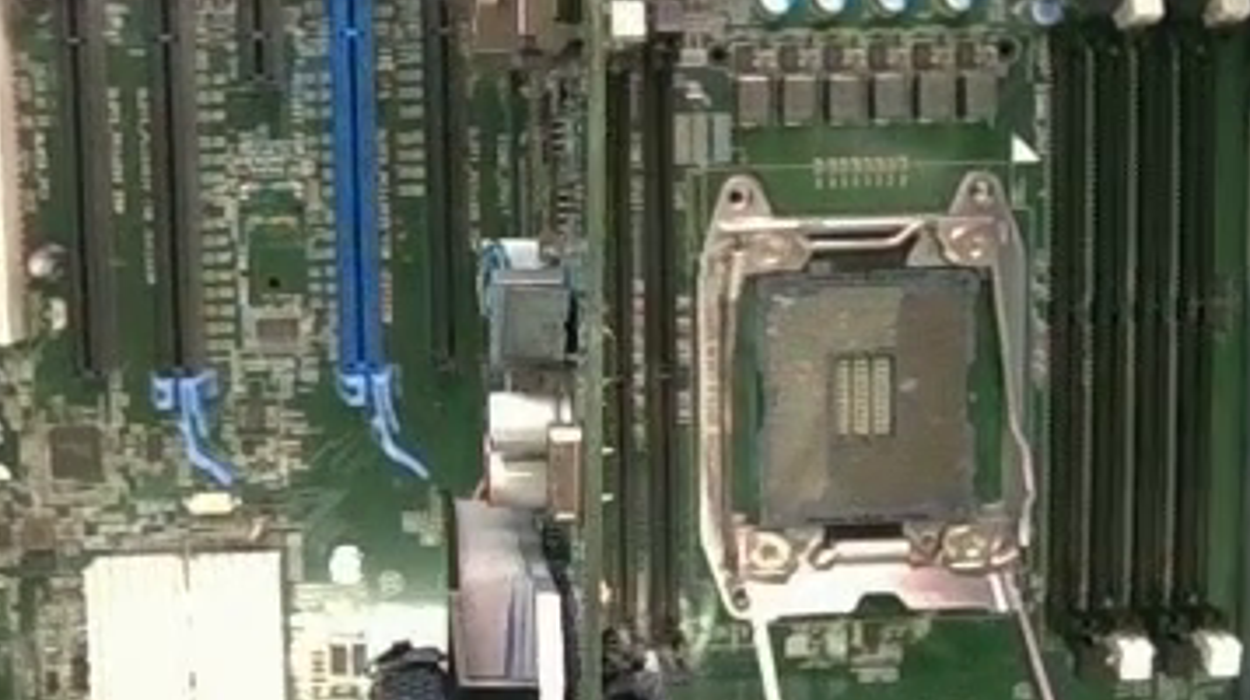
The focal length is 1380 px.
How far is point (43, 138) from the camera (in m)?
0.313
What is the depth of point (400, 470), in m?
0.320
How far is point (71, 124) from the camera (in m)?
0.309
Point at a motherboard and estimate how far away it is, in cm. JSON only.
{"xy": [849, 229], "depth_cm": 31.5}
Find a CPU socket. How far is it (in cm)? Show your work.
Location: (863, 362)
Opposite edges: (864, 218), (864, 600)
Apparent size = 600 - 218 = 382 px
Real size ≈ 8.7 cm
Distance = focal length × real size / apparent size = 1380 × 8.7 / 382 = 31.4 cm
